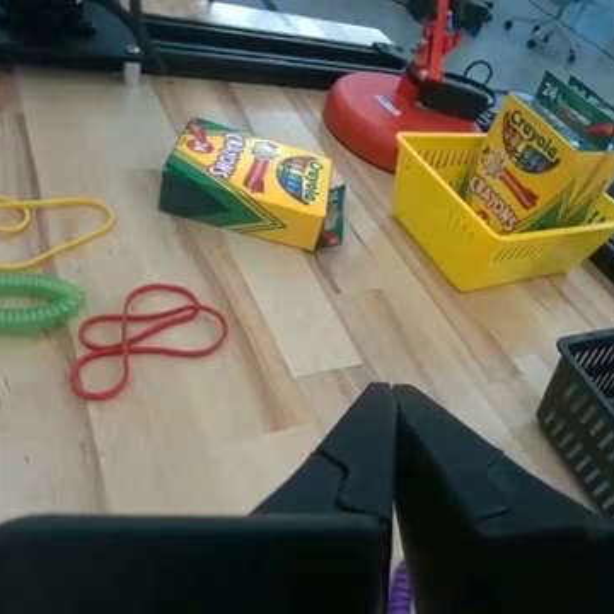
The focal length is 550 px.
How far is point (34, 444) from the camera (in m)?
0.211
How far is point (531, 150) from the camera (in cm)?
36.3
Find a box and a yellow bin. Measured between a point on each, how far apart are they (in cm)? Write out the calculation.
Box: pixel (246, 185), depth ≈ 32.7 cm
Yellow bin: pixel (485, 258), depth ≈ 33.7 cm
Difference in the image plane ≈ 15.0 cm
Depth difference = 33.7 − 32.7 = 1.0 cm
Straight-line distance = √(difference in the image plane² + depth difference²) = √(15.0² + 1.0²) = 15.0 cm
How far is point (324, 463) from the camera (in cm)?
7.2
